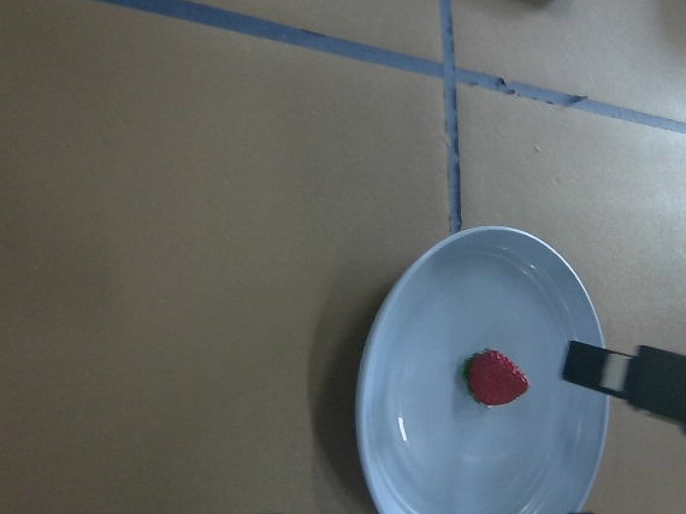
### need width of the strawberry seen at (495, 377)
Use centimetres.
3.1cm.

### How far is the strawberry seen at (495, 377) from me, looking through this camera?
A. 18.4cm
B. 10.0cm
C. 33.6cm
C. 33.6cm

